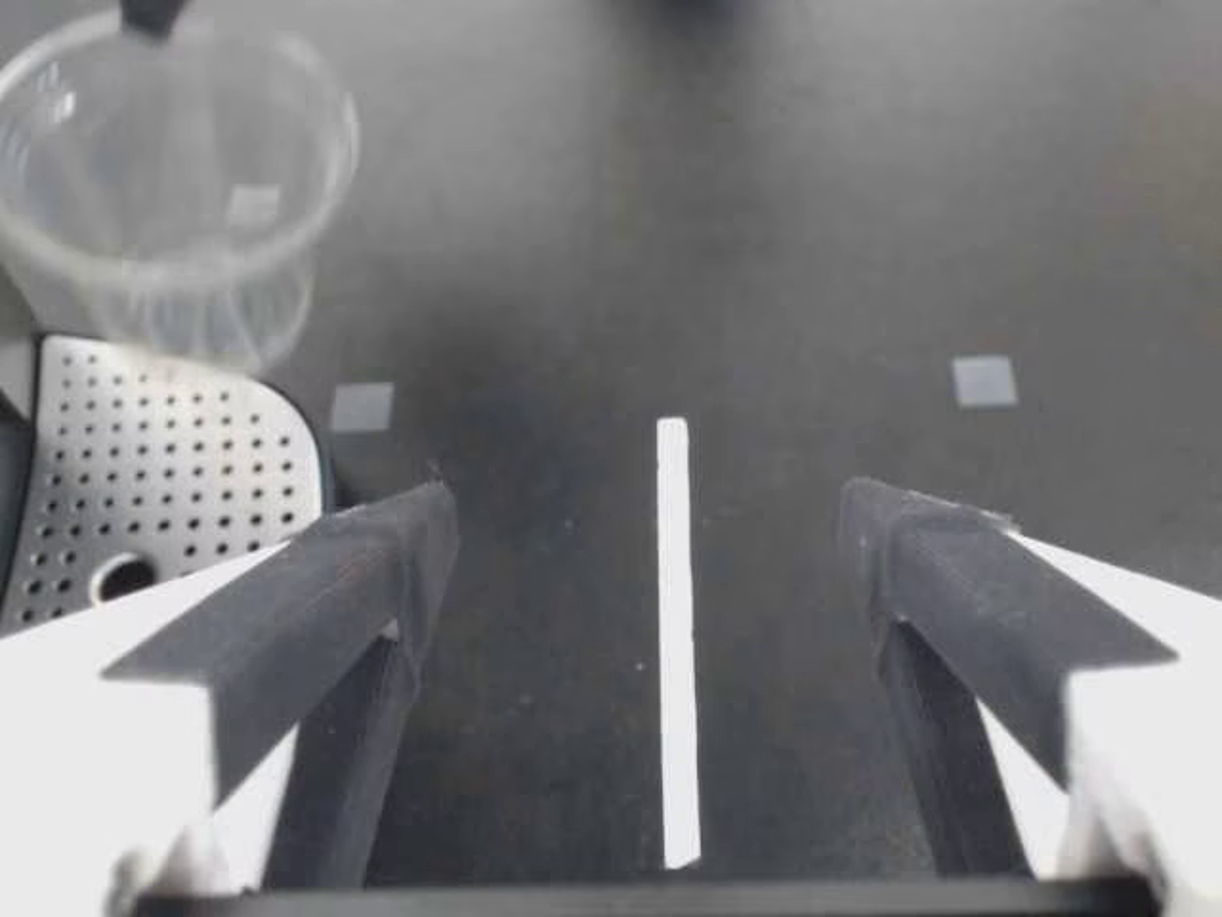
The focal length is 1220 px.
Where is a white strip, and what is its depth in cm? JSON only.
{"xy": [673, 633], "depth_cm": 37.5}
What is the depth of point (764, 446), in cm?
40.7
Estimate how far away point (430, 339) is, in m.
0.436
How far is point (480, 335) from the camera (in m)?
0.435
